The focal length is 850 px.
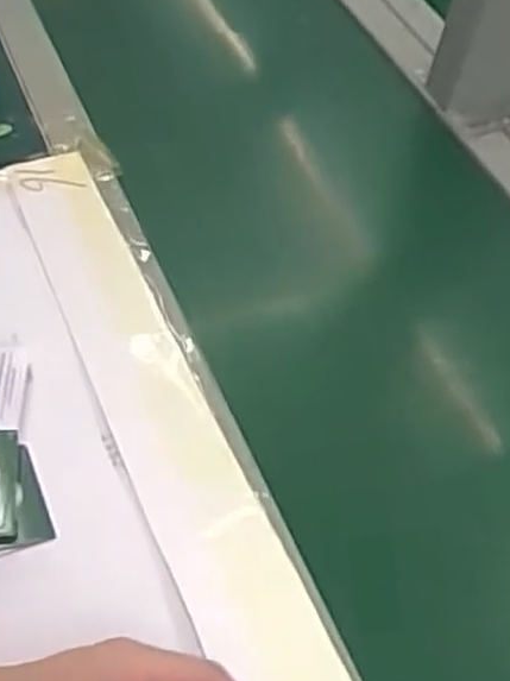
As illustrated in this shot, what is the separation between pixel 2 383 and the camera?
1.717ft

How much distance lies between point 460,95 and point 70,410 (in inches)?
18.47

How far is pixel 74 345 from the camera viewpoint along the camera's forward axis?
556 millimetres

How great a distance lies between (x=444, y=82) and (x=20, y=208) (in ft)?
1.29

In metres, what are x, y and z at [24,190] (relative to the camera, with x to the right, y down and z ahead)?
(-0.178, -0.115, 0.650)

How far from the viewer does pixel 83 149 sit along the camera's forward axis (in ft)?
2.25

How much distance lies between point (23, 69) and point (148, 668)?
0.59m

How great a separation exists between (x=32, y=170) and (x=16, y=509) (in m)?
0.29

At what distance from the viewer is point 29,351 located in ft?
1.82

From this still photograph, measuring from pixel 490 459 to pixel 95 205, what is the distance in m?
0.81

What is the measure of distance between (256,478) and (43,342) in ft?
0.55

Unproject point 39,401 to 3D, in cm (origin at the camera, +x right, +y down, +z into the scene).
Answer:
(-13.7, 3.9, 53.6)

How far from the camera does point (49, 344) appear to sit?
0.56 metres

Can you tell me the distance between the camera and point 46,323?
0.56 metres

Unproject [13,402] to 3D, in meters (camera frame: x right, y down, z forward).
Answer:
(-0.150, 0.038, 0.520)

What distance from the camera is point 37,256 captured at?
612mm

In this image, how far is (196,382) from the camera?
546 mm

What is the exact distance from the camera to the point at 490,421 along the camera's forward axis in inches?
49.45
